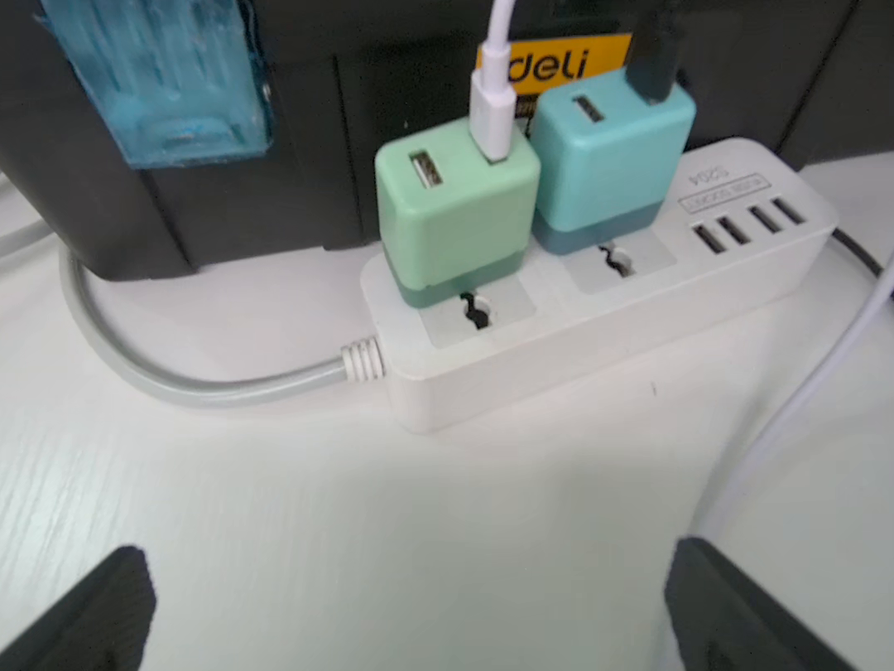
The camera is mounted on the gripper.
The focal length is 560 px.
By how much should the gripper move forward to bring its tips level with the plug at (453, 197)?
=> 3.1 in
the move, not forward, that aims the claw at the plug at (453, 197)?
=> right: 0.5 in; up: 1.4 in
